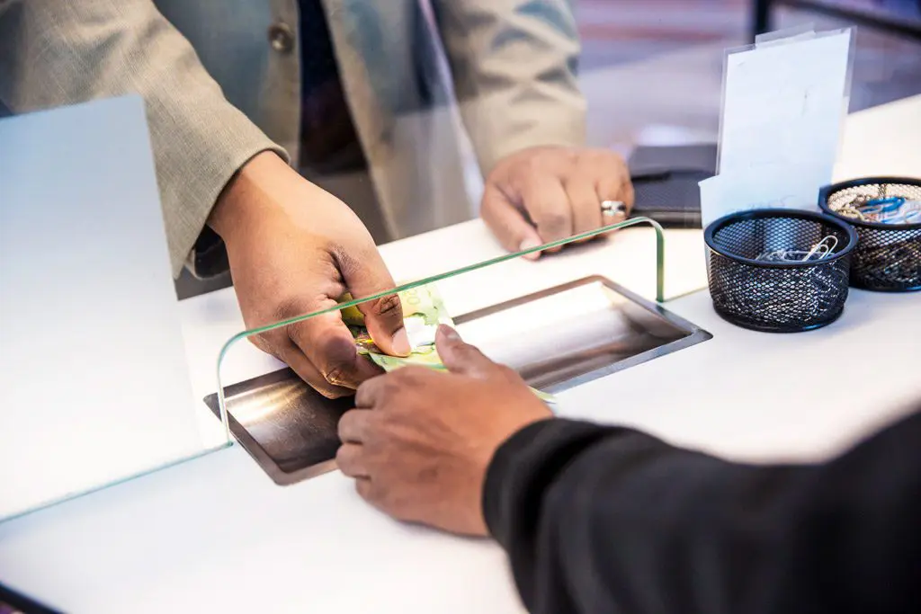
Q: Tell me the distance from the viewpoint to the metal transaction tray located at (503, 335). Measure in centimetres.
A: 92.1
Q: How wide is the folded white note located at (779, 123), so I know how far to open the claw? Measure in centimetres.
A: 8.3
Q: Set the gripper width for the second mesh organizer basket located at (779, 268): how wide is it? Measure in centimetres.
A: 9.1
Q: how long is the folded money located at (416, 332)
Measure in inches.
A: 5.6
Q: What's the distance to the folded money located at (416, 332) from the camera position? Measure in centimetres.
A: 88.4
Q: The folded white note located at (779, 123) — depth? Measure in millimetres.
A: 953
